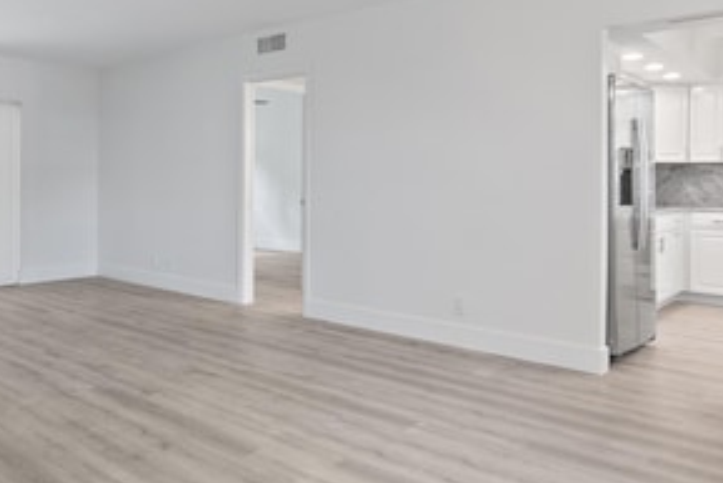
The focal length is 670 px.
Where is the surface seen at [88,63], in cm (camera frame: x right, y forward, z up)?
(-348, 811, 227)

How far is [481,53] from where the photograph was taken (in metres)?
5.01

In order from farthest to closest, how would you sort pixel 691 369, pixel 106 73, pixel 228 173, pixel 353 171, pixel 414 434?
pixel 106 73, pixel 228 173, pixel 353 171, pixel 691 369, pixel 414 434

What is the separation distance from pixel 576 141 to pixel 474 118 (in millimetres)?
788

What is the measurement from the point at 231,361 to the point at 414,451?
73.9 inches

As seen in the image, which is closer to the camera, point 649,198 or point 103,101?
point 649,198

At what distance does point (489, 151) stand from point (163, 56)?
172 inches

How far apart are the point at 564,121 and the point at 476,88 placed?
2.35 ft

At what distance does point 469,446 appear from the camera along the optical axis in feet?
11.1

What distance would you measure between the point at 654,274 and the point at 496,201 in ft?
4.65

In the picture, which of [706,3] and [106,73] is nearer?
[706,3]

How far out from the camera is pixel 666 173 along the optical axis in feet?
26.2

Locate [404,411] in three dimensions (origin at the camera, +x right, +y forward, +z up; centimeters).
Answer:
(21, 386, -92)

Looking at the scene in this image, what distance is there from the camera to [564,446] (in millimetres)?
3438

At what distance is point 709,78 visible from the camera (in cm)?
718

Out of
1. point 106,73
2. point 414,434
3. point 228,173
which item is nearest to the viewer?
point 414,434

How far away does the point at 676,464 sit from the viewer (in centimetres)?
329

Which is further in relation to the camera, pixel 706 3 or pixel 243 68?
pixel 243 68

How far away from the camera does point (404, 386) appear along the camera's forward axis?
4.31 metres

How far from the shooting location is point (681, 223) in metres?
7.03

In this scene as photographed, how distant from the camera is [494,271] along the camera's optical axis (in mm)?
5074

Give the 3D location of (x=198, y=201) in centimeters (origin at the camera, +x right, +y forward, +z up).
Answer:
(-183, 732, 46)

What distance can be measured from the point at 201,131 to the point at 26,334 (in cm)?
284
